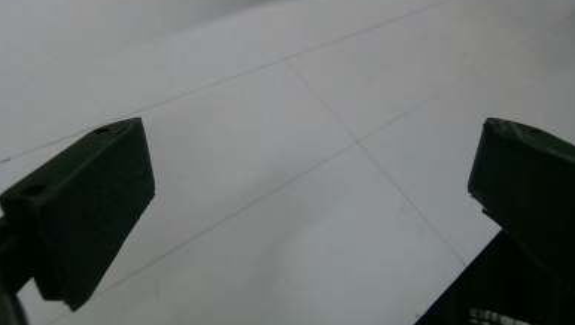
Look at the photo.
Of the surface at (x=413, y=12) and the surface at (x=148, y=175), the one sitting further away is the surface at (x=413, y=12).
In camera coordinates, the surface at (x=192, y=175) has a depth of 197 mm.
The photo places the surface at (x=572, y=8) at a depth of 431 mm.
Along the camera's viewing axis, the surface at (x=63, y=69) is 216 mm out.
